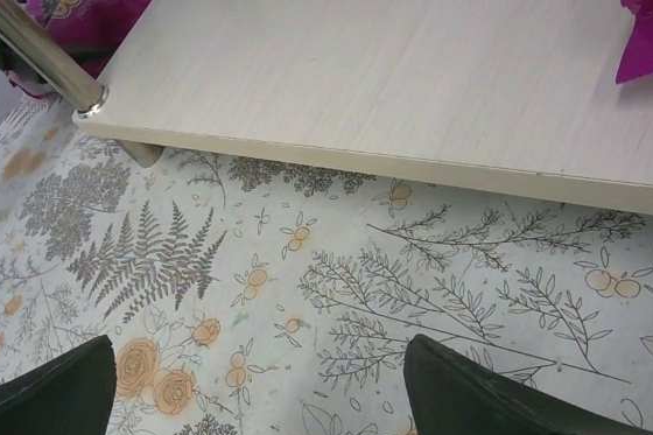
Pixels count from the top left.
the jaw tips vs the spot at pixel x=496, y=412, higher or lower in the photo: higher
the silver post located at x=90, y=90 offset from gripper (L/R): 12.2 cm left
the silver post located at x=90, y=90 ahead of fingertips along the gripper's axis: 25.6 cm
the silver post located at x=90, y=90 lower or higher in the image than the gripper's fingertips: higher
